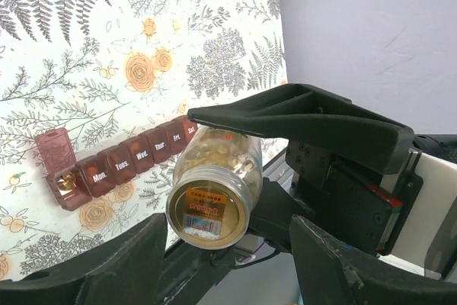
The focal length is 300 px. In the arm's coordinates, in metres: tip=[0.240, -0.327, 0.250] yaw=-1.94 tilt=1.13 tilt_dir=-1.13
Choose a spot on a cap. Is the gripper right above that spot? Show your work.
Cap: at (55, 146)
Where the gripper would land: (228, 221)
Error right in the image: about 0.013 m (as if seen from straight overhead; perspective puts the point's pixel left of the landing spot)
Error up in the image: about 0.033 m
Image right, in the arm's axes = (cos(yaw), sin(yaw)) = (cos(-1.94), sin(-1.94)) = (-0.361, -0.933)
Image up, in the arm's axes = (-sin(yaw), cos(yaw)) = (0.933, -0.361)
Move = error right * image right + error up * image up = 0.013 * (-0.361, -0.933) + 0.033 * (0.933, -0.361) = (0.026, -0.024) m
New position = tip + move = (0.240, -0.327) + (0.026, -0.024) = (0.266, -0.351) m
Length of the move = sqrt(0.026^2 + (-0.024)^2) = 0.035 m
Lined up (within 0.02 m)? 0.035 >= 0.02, so no
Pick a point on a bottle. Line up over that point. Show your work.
Bottle: at (217, 177)
Where the gripper would land: (228, 221)
Error right in the image: about -0.013 m
Error up in the image: about 0.024 m
Image right, in the arm's axes = (cos(yaw), sin(yaw)) = (cos(-1.94), sin(-1.94)) = (-0.361, -0.933)
Image up, in the arm's axes = (-sin(yaw), cos(yaw)) = (0.933, -0.361)
Move = error right * image right + error up * image up = -0.013 * (-0.361, -0.933) + 0.024 * (0.933, -0.361) = (0.027, 0.003) m
New position = tip + move = (0.240, -0.327) + (0.027, 0.003) = (0.267, -0.324) m
Length of the move = sqrt(0.027^2 + 0.003^2) = 0.027 m
Lined up to begin with (within 0.02 m)? 0.027 >= 0.02, so no
